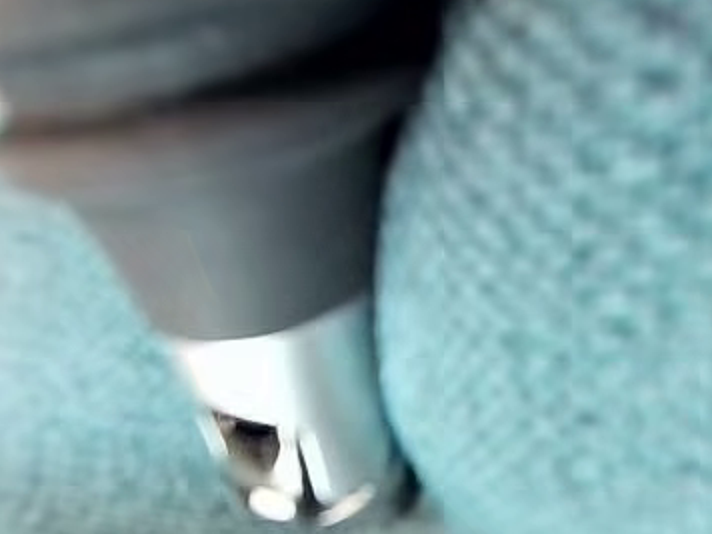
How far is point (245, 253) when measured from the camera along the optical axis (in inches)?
2.94

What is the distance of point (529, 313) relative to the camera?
0.065 meters

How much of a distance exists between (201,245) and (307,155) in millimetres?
18

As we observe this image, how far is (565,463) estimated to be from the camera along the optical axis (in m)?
0.069

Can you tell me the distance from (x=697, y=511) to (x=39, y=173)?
80 mm

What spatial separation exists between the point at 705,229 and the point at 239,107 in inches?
1.87

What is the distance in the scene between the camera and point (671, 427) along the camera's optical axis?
60mm

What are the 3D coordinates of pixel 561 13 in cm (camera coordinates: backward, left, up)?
(-5.7, -2.0, 2.5)

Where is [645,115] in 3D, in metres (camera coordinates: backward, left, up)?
(-0.053, -0.027, 0.014)

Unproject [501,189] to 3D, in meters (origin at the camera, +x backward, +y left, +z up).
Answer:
(-0.063, -0.015, 0.008)

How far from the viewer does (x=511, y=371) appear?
0.226ft

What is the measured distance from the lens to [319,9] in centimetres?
6.1

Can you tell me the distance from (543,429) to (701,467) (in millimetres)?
17

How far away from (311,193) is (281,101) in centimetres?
1.2

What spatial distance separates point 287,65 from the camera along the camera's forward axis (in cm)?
6.3

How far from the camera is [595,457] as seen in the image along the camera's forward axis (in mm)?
66

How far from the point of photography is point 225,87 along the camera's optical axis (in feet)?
0.207

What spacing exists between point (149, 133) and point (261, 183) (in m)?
0.012
